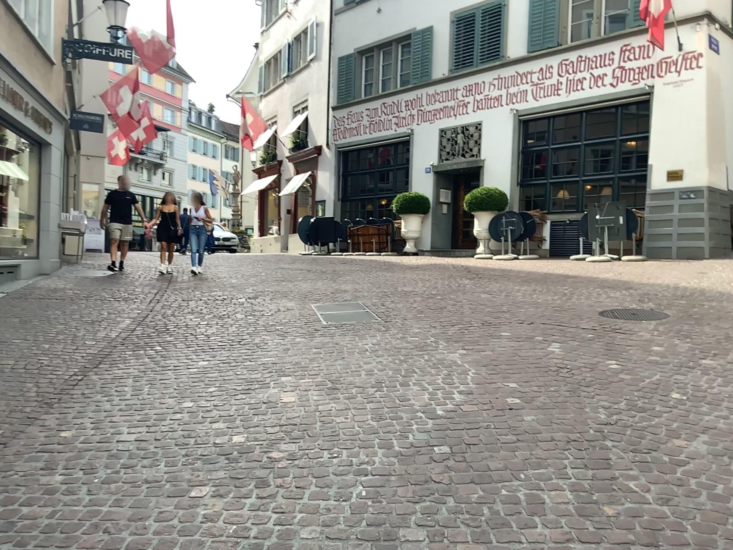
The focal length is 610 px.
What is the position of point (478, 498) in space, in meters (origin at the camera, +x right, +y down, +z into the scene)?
(0.55, 1.04, 2.83)

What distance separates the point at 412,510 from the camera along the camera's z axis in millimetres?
2742

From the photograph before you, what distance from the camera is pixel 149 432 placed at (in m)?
3.70

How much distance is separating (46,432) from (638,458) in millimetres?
3417

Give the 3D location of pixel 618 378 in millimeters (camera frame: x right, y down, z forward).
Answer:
(1937, 772, 4582)

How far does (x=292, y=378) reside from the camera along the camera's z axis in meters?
4.75

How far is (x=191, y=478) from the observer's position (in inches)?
121

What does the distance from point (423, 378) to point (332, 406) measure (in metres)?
0.92

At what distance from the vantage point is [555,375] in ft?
15.4

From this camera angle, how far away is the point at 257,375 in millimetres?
4840

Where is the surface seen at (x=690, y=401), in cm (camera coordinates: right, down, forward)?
(219, 84, 406)

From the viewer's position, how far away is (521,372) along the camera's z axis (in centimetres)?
479

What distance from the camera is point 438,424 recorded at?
12.3 feet

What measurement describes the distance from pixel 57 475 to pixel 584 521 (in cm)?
258

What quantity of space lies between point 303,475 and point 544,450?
1.32m

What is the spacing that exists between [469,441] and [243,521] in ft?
4.59

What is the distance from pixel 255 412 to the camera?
400 centimetres
